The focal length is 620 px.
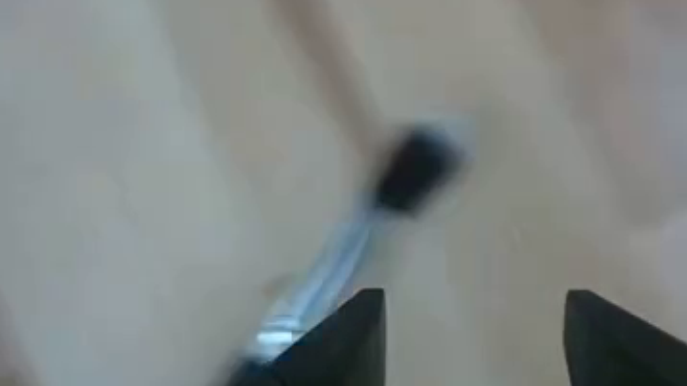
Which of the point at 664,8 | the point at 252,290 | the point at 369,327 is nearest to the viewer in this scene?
the point at 369,327

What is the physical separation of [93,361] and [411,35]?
0.401ft

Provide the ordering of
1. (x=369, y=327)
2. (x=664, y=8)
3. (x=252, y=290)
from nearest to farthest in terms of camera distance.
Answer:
(x=369, y=327)
(x=664, y=8)
(x=252, y=290)

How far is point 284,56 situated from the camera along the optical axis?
16.7 centimetres

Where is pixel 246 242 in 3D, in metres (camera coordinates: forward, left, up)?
(0.167, 0.025, -0.013)

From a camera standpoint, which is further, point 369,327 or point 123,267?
point 123,267

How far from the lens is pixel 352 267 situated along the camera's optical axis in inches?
6.23

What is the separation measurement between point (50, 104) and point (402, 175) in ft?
0.34

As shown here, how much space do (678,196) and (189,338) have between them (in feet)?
0.42

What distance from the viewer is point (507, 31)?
0.495 ft

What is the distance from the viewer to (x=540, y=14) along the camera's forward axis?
14.9 cm

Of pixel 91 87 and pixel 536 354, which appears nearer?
pixel 536 354

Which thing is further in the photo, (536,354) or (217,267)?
(217,267)

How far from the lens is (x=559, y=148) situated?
0.477 feet

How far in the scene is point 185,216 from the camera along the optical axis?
0.17 m

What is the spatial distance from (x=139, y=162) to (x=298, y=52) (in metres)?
0.05

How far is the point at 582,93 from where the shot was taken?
5.70 inches

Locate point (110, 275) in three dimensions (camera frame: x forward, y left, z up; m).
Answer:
(0.178, 0.063, -0.023)

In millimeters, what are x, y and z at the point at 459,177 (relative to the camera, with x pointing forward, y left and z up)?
(152, -29, 4)

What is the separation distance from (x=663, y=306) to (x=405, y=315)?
0.200 feet

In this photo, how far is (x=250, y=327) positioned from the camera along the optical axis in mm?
165

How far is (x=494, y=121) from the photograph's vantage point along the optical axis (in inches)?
5.92

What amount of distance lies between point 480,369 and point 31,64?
15.1 cm
